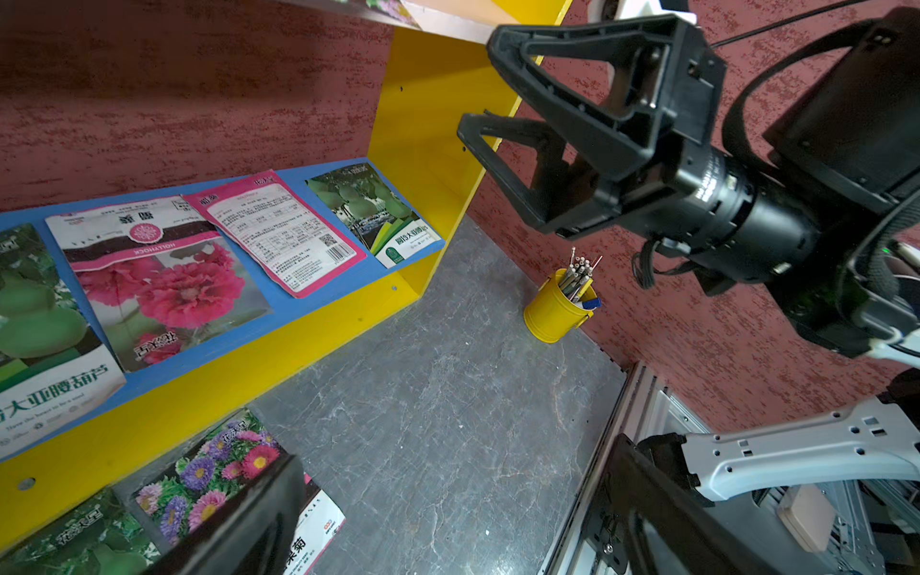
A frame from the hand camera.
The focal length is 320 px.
Given the gripper's current pointing direction, how far ahead of the fingertips is the blue board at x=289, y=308? about 22 cm
How far sideways must you move the gripper to be aligned with the blue board? 17 cm to the left
